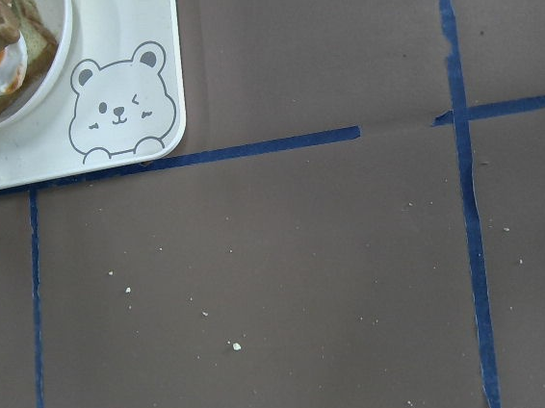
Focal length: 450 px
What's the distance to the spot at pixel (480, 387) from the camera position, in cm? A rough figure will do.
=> ~30 cm
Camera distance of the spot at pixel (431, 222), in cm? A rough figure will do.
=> ~32 cm
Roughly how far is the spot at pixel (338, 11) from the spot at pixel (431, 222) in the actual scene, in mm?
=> ~183 mm
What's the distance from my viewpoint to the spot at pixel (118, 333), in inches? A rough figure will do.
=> ~16 in
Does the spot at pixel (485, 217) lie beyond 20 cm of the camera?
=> yes
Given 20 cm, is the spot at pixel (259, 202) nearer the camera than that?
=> no
